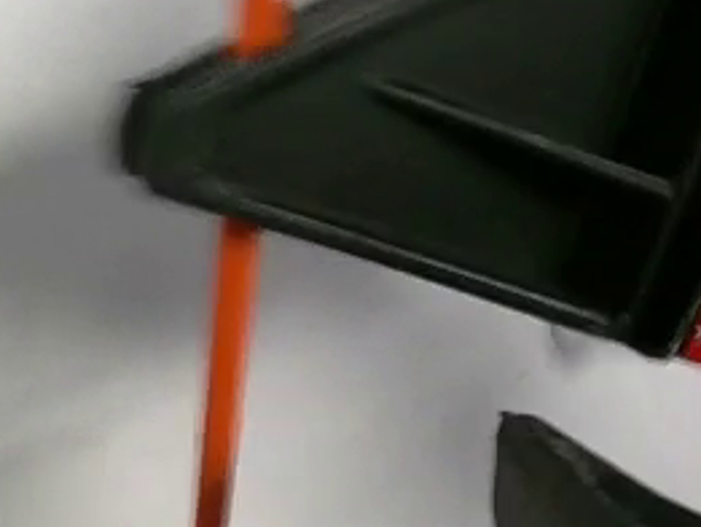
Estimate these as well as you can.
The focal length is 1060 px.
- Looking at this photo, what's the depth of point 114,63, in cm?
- 28.3 cm
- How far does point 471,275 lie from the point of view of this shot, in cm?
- 16.7 cm
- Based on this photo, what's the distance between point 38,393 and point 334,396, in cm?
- 11.4 cm
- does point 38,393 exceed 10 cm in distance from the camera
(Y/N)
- Y
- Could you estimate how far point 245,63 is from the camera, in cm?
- 14.6 cm
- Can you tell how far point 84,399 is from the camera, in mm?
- 280 mm
